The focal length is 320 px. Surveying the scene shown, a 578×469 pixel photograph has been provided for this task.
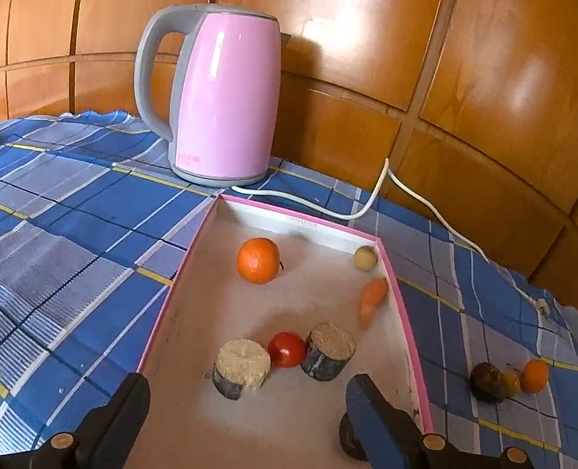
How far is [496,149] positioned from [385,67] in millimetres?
229

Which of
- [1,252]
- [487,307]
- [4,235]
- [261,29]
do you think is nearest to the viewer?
[1,252]

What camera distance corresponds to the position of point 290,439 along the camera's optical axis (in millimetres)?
162

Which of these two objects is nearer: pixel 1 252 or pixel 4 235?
pixel 1 252

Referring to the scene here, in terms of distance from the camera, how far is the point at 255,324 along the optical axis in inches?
9.11

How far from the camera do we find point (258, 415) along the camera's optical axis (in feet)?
0.558

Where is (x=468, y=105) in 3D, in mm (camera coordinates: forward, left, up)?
(432, -302, 227)

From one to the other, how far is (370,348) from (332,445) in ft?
0.316

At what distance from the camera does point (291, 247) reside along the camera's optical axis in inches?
13.00

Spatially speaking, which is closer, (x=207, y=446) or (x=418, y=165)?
(x=207, y=446)

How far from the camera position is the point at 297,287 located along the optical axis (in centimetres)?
28.1

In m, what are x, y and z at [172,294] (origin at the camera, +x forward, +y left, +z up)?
(0.203, 0.080, -0.040)

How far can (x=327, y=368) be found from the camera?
0.645 ft

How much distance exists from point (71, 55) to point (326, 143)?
2.162ft

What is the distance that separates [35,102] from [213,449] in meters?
0.997

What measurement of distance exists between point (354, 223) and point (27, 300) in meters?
0.390

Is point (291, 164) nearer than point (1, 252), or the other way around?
point (1, 252)

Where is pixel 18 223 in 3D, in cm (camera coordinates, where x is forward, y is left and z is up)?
(26.1, 30.3, 2.9)

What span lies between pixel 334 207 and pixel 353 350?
0.271 m

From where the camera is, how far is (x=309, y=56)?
1.558 ft

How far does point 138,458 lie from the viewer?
0.124 meters

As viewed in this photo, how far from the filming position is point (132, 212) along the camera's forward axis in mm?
321

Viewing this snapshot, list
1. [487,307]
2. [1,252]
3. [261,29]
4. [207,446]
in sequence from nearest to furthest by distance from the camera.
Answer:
[207,446] < [1,252] < [261,29] < [487,307]
